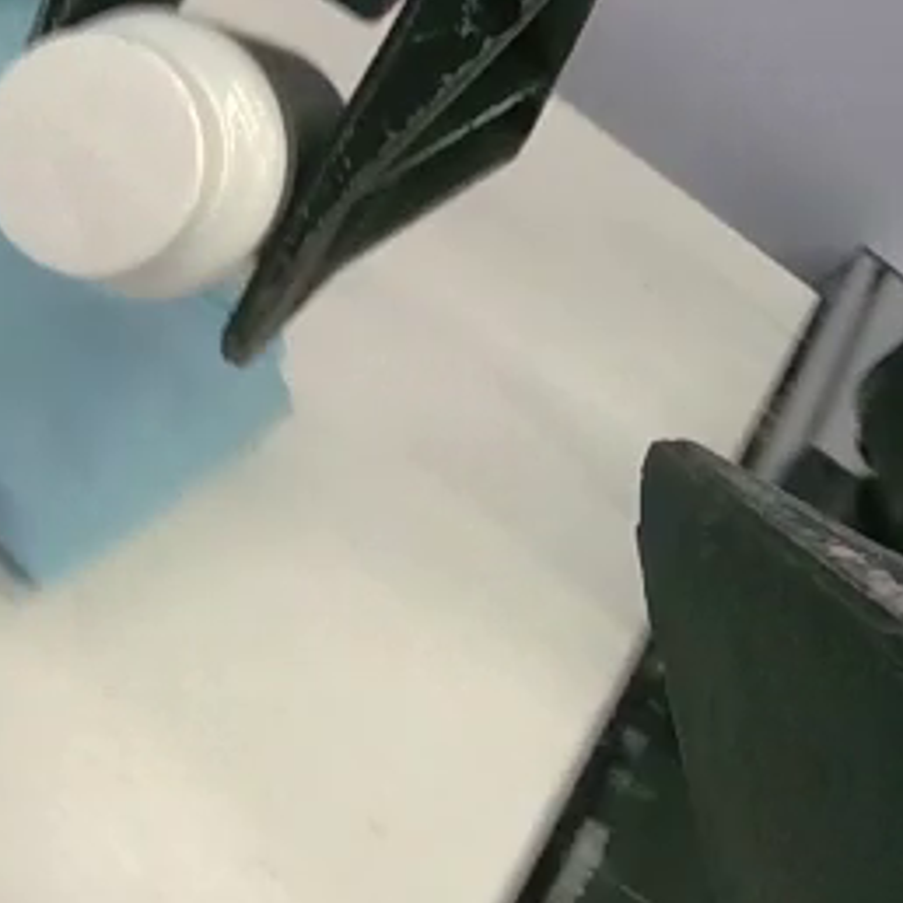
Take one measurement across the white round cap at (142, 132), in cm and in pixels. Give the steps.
True size ≈ 4.5 cm
Edges: (93, 280), (180, 18)
Size in pixels = √((180 - 93)² + (280 - 18)²) = 276 px
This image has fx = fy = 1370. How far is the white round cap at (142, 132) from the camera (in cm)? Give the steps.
Distance from the camera = focal length × true size / size in pixels = 1370 × 4.5 / 276 = 22.3 cm
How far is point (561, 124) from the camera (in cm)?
74.1
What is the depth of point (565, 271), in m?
0.648
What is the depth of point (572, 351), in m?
0.608
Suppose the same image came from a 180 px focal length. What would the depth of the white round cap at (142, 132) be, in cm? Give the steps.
Distance from the camera = focal length × true size / size in pixels = 180 × 4.5 / 276 = 2.9 cm
